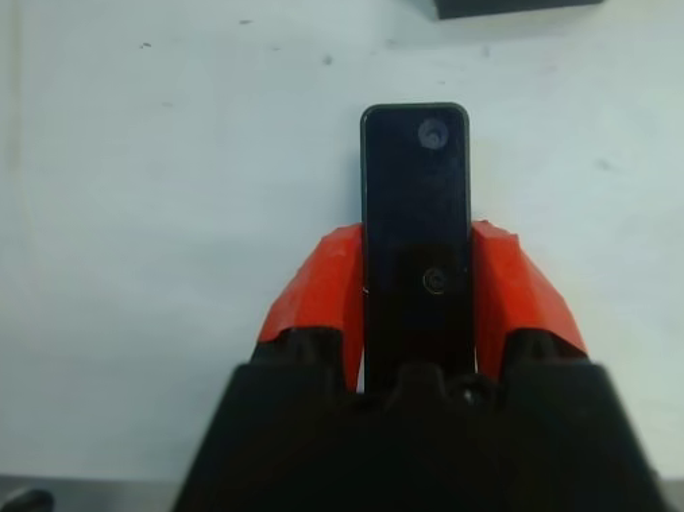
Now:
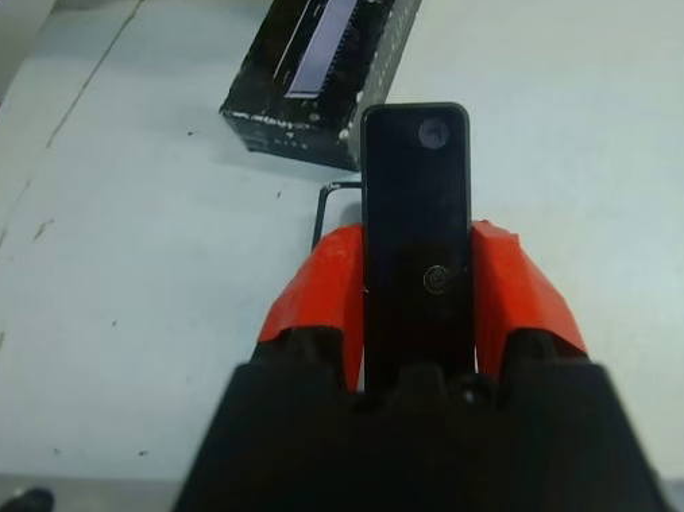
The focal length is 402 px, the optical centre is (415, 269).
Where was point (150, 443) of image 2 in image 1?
[259, 19]
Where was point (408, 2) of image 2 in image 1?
out of view
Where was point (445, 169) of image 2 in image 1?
moved
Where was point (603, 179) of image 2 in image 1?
out of view
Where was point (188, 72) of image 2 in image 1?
out of view
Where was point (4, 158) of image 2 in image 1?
out of view
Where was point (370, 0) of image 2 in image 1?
out of view
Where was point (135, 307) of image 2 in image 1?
out of view
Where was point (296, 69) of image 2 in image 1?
out of view
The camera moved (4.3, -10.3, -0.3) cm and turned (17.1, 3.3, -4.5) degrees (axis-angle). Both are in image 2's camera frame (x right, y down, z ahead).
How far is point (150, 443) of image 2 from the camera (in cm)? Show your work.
Same point in image 1: (259, 19)
Lens distortion: small
Without the rotation = (259, 19) rotated by (-17.1, -3.3, 4.5) degrees = (267, 149)
Disparity in y = 149 - 443 = -294 px
Pixels from centre = 149 - 269 = -120 px
Depth = (focal length * move down - pixels from centre * move ahead) / disparity = (402 * (-10.3) - (-120) * (-0.3)) / (-294) = (-4140.6 - 36) / (-294) = -4176.6 / (-294) = 14.2 cm
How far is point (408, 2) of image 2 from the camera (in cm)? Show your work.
Same point in image 1: out of view, so can't triangulate
Depth ≈ 17.9 cm
